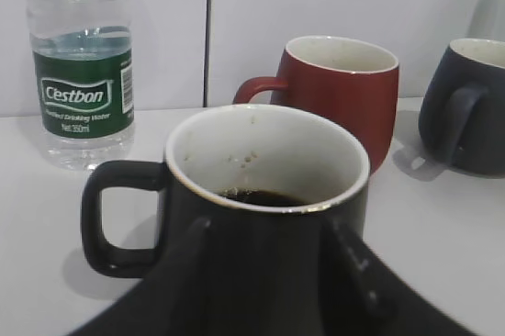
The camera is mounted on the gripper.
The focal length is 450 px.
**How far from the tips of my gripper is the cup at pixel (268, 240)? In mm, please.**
25 mm

